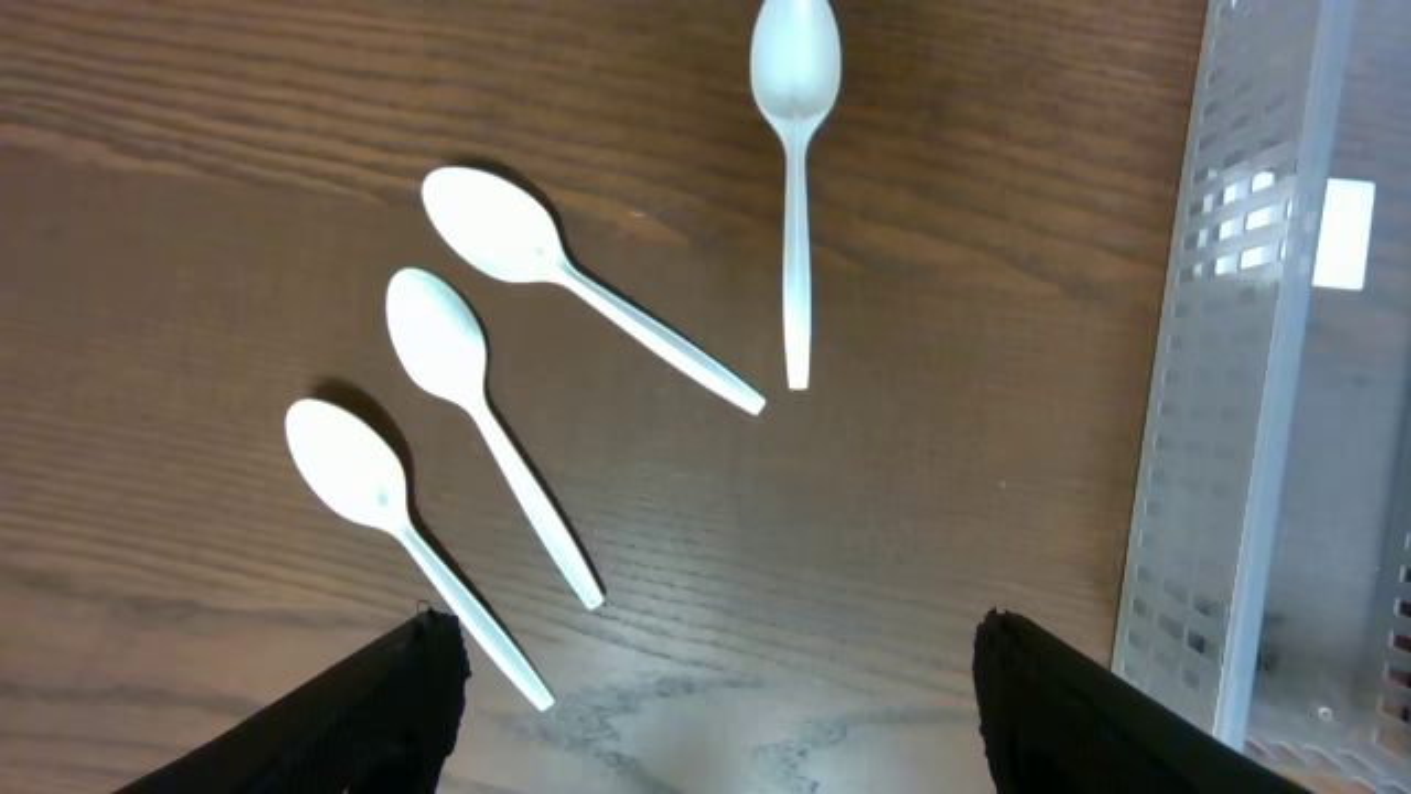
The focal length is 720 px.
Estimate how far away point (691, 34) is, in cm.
30.6
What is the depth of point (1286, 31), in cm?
23.3
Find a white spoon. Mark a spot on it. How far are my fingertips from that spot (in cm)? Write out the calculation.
Where the fingertips would meet: pixel (703, 651), depth ≈ 9.5 cm
White spoon: pixel (437, 338), depth ≈ 30.8 cm
Forward = object depth − fingertip depth = 30.8 − 9.5 = 21.3 cm
Right of the fingertips ≈ -11.7 cm
Down from the fingertips ≈ -5.9 cm
Total distance = √(forward² + right² + down²) = √(21.3² + (-11.7)² + (-5.9)²) = 25.0 cm
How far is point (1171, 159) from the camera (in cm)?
30.0
